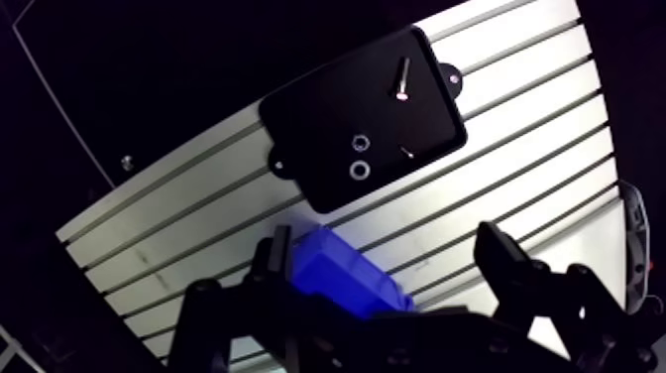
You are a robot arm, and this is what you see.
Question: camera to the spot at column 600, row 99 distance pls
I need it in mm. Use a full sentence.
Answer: Along the camera's viewing axis, the spot at column 600, row 99 is 403 mm out.

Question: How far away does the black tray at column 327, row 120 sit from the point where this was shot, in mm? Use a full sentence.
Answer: Measured from the camera, the black tray at column 327, row 120 is 416 mm away.

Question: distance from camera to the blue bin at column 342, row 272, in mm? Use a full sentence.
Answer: The distance between the lens and the blue bin at column 342, row 272 is 410 mm.

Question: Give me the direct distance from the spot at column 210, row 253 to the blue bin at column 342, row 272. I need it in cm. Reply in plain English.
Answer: Straight-line distance, the spot at column 210, row 253 to the blue bin at column 342, row 272: 18.5 cm.

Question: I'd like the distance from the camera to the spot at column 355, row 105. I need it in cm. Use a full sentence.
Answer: Looking through the camera, the spot at column 355, row 105 is about 41.0 cm away.

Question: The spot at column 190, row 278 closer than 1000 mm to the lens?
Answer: yes

